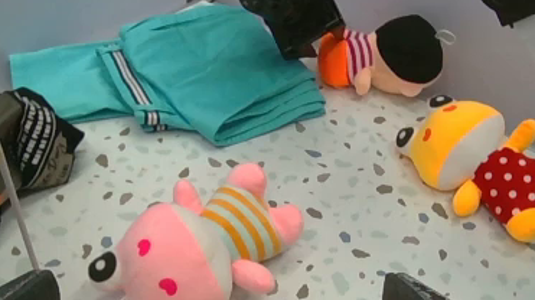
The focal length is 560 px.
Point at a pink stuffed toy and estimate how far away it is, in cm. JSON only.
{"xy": [178, 260], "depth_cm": 47.0}
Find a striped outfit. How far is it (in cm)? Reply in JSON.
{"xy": [235, 209], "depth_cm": 53.5}
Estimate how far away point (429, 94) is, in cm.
82.1
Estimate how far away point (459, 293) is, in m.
0.566
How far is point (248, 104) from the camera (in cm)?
71.1
